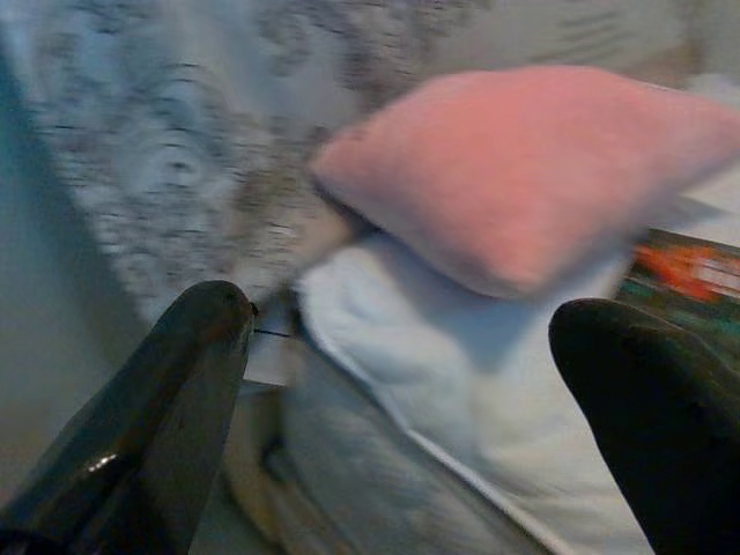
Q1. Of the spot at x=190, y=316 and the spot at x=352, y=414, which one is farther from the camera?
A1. spot at x=352, y=414

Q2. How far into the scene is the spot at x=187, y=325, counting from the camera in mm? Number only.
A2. 78

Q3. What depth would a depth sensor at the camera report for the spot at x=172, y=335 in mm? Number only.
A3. 75

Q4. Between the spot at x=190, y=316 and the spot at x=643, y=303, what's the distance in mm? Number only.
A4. 392

